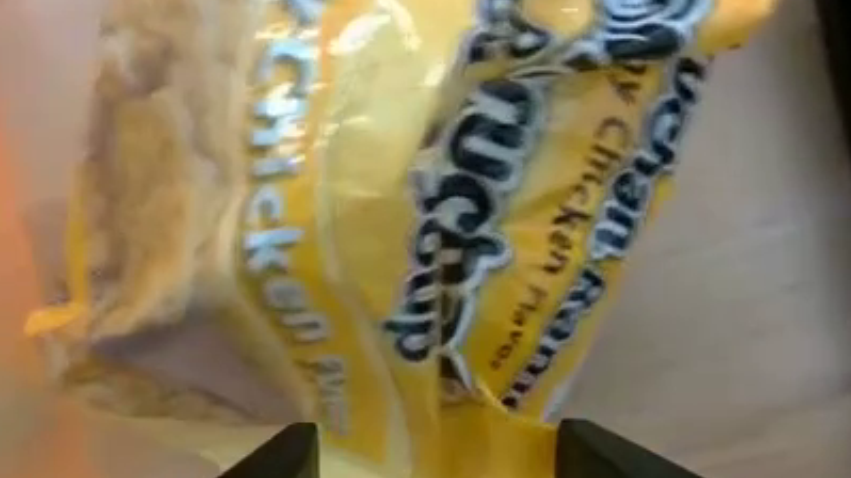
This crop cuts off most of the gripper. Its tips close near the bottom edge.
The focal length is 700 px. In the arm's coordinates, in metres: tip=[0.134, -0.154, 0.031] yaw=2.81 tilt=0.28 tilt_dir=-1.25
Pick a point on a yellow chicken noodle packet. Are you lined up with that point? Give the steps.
Yellow chicken noodle packet: pixel (378, 165)
Where the gripper would land: (456, 452)
Offset right in the image ≈ -0.009 m
Offset up in the image ≈ 0.044 m
Image right, in the arm's axes = (cos(yaw), sin(yaw)) = (cos(2.81), sin(2.81)) = (-0.946, 0.326)
Image up, in the arm's axes = (-sin(yaw), cos(yaw)) = (-0.326, -0.946)
Move = offset right · image right + offset up · image up = -0.009 · (-0.946, 0.326) + 0.044 · (-0.326, -0.946) = (-0.006, -0.045) m
Goal = tip + move = (0.134, -0.154) + (-0.006, -0.045) = (0.128, -0.199) m
Distance to move = √((-0.006)² + (-0.045)²) = 0.045 m
Lined up (within 0.02 m)? 0.045 ≥ 0.02, so no
